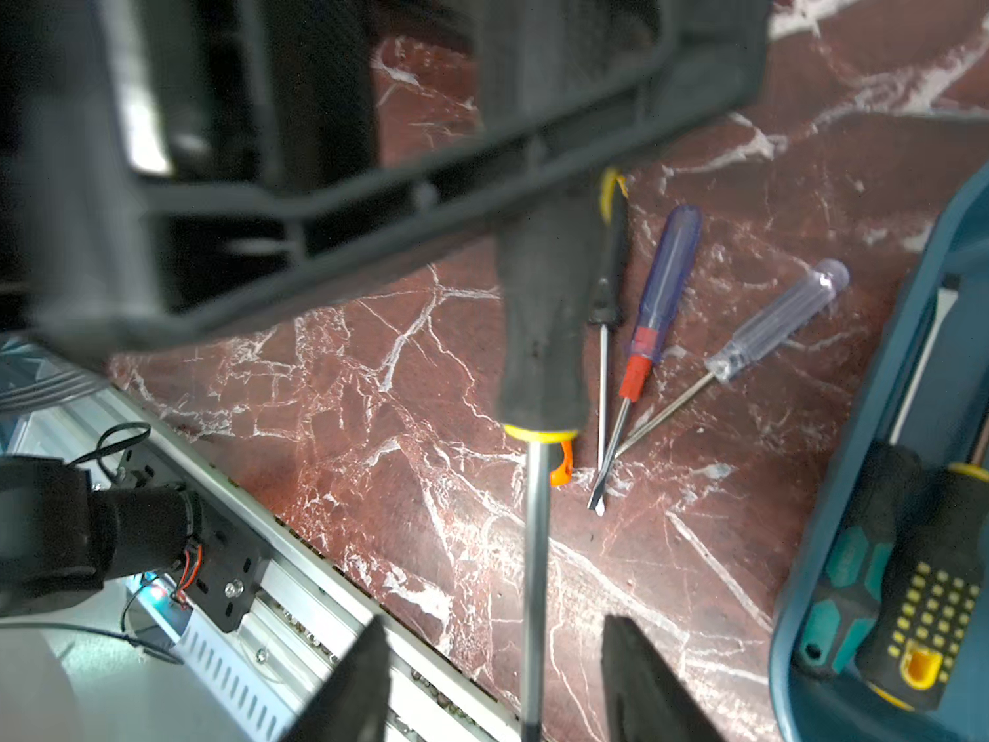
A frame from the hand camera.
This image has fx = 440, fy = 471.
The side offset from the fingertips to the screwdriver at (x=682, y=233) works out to 0.101 m right.
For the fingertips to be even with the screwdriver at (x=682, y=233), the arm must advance 0.189 m.
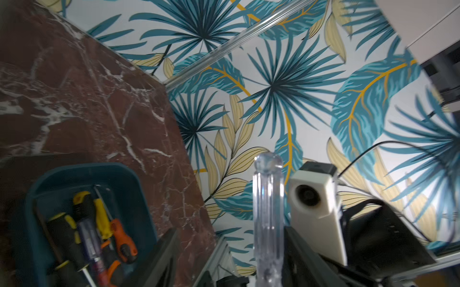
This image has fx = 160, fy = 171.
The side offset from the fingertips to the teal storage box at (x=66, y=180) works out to 0.259 m left.
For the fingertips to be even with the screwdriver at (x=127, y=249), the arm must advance 0.121 m.
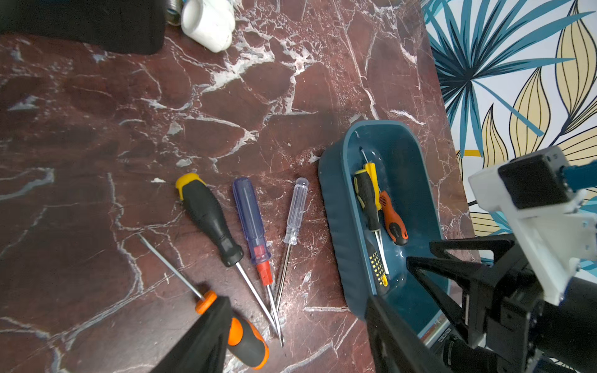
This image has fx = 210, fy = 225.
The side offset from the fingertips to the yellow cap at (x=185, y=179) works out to 0.095 m left.
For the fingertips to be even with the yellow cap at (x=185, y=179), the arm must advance 0.098 m.
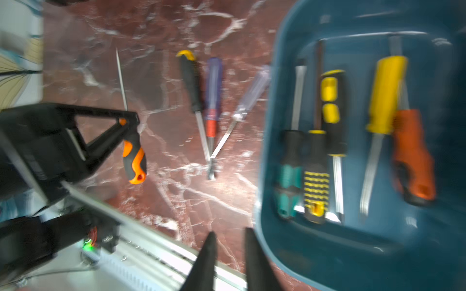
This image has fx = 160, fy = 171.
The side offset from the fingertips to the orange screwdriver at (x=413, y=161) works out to 0.166 m right.
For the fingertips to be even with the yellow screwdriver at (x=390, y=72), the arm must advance 0.104 m.
